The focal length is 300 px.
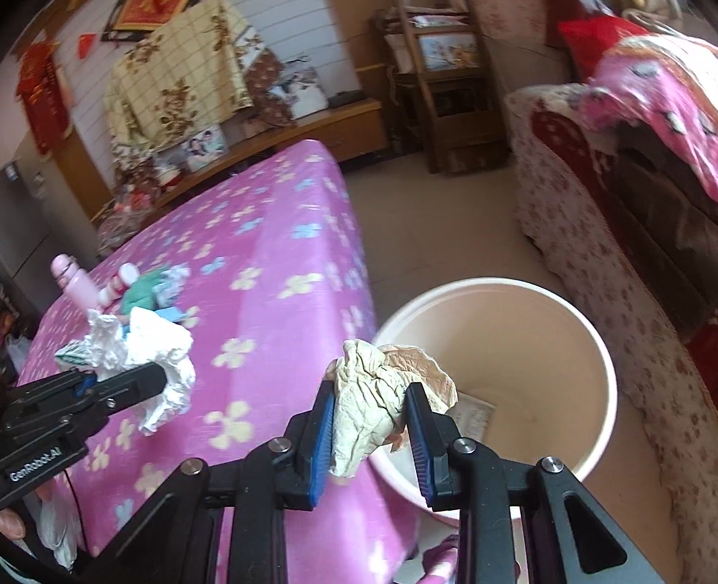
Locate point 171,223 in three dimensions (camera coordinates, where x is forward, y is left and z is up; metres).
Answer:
(0.666, 0.502, 0.191)

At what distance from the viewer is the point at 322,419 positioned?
0.296ft

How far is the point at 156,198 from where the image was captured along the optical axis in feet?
4.326

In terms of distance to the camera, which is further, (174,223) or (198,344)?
(174,223)

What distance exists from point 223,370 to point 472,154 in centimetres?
135.6

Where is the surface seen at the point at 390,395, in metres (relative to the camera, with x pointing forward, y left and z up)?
(0.112, -0.012, -0.041)

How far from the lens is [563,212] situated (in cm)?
55.1

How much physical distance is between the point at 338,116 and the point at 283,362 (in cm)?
136.0

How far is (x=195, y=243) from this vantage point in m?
0.476

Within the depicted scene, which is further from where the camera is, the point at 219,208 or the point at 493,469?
the point at 219,208

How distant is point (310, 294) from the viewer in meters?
0.277

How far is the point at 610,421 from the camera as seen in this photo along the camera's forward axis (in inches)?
6.78

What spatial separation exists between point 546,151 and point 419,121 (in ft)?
2.793

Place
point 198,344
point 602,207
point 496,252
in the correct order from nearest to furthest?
1. point 198,344
2. point 602,207
3. point 496,252

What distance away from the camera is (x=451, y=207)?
1103 mm

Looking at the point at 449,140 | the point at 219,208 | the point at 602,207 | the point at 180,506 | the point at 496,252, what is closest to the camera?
the point at 180,506

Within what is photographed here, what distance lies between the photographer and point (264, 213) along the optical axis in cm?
45.2

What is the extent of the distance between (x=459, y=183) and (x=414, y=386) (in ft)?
4.285

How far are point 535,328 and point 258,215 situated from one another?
0.441 meters

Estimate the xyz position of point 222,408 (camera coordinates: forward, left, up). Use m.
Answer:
(0.211, 0.112, -0.093)

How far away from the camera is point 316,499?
64 millimetres

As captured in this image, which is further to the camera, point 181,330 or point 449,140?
point 449,140

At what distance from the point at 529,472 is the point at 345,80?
1813 millimetres
